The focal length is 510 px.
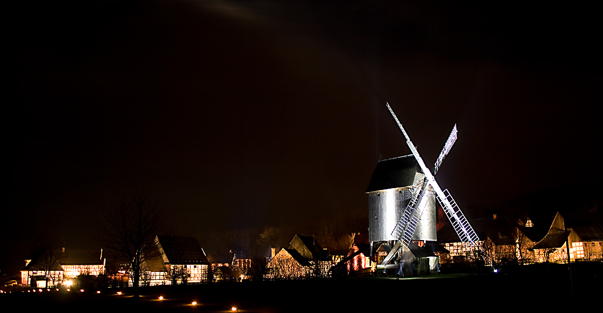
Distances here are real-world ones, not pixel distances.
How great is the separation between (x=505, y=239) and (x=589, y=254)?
497 inches

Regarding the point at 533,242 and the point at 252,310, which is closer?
the point at 252,310

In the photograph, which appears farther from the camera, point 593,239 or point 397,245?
point 593,239

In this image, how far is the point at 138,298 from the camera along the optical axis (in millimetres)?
30609

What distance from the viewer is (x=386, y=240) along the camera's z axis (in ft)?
182

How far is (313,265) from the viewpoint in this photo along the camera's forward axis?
75.4m

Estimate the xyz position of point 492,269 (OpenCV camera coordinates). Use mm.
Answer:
(17792, 10479, 47625)

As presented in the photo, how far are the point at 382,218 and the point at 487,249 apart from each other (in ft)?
41.5

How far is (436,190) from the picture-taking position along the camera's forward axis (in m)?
53.6

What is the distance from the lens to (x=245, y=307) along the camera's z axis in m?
23.6

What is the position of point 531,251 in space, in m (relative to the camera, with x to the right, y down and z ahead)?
(32.77, 13.57, 73.00)

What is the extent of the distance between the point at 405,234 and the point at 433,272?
4667mm

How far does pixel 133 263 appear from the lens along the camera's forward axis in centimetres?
2988

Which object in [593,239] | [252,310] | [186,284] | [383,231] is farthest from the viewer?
[593,239]

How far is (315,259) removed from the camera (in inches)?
2950

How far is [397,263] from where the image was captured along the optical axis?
174 ft

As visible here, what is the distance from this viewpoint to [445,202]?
175 ft

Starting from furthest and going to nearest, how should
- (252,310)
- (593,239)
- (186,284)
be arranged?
(593,239)
(186,284)
(252,310)

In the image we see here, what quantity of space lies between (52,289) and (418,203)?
37796 millimetres

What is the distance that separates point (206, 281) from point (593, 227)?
5299 cm

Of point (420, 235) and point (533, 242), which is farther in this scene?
point (533, 242)

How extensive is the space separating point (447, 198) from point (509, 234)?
3007 centimetres

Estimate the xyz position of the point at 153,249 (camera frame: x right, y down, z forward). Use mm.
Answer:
(-10516, 6597, 36406)
